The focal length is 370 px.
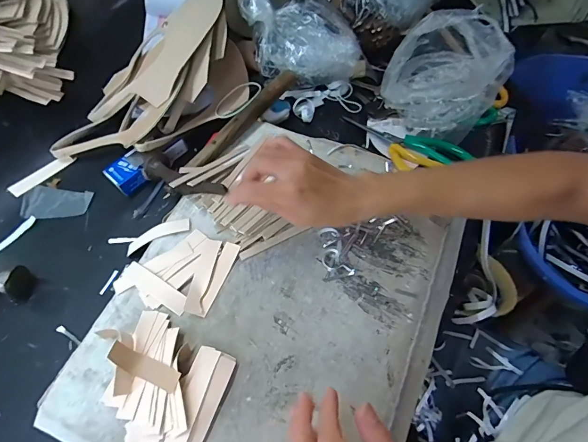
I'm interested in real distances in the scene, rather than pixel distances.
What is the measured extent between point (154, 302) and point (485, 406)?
0.377 metres

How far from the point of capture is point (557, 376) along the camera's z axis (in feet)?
1.466

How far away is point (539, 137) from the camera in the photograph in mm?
653

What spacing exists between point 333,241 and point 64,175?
38.4cm

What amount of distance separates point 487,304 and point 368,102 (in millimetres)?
315

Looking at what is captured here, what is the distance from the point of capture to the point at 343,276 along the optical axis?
14.99 inches

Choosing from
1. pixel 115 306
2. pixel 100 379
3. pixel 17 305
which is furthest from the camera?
pixel 17 305

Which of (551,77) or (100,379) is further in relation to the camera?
(551,77)

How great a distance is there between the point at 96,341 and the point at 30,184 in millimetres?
267

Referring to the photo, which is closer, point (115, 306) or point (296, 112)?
point (115, 306)

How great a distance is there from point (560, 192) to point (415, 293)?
0.156 metres

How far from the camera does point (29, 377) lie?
1.230 ft

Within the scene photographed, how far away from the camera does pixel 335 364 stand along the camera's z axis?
33.7cm

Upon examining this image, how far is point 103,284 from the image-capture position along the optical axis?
42.0cm

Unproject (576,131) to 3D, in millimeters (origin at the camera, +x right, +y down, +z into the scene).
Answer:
(504, -159, 657)

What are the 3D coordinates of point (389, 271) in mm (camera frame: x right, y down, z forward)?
(100, 53, 382)

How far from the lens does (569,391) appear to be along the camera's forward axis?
15.59 inches

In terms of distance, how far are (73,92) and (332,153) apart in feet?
1.276

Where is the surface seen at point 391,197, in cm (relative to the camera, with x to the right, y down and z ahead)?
(9.2, -2.2, 34.8)

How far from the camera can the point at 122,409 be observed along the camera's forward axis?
0.327 meters

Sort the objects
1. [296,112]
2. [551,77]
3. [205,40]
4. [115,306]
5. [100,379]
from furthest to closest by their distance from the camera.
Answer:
[551,77] → [296,112] → [205,40] → [115,306] → [100,379]

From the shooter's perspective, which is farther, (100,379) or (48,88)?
(48,88)

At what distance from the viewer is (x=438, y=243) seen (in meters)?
0.394
